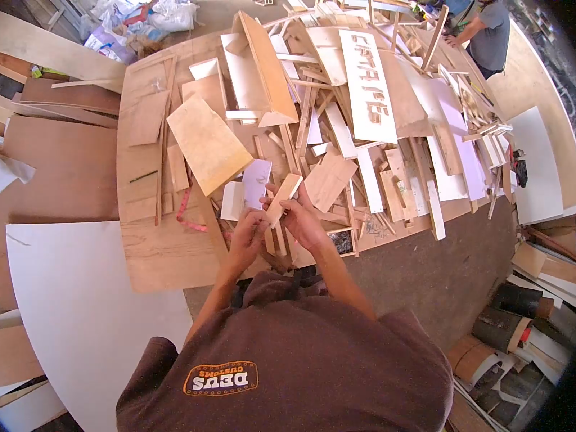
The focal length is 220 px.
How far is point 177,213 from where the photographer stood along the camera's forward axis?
0.737 meters

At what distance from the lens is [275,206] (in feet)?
1.551

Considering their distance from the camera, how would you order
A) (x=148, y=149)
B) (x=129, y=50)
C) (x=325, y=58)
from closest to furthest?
(x=325, y=58), (x=148, y=149), (x=129, y=50)

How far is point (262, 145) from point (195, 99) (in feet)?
1.060

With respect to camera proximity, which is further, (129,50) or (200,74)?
(129,50)

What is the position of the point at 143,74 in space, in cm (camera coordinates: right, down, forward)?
(-70.5, -71.0, 75.4)

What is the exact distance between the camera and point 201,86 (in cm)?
72.0

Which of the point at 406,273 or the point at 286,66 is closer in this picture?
the point at 286,66

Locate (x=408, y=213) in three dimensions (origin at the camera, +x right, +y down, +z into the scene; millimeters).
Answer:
(468, -7, 767)

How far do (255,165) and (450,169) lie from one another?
757 millimetres

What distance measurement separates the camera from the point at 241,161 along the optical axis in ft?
1.949

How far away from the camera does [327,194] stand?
29.52 inches

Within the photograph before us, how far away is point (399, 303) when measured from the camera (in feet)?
5.553

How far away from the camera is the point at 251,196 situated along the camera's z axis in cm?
72.2

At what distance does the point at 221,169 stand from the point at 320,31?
72.4cm

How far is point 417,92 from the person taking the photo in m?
0.752

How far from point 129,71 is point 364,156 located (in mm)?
1229

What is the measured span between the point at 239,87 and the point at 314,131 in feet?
1.023

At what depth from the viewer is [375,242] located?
2.553 ft

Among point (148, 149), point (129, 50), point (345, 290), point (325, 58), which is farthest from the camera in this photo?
point (129, 50)

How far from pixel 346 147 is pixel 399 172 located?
246 mm

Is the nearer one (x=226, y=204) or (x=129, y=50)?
(x=226, y=204)

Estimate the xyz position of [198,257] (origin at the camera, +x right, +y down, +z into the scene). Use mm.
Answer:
(-312, 151, 727)
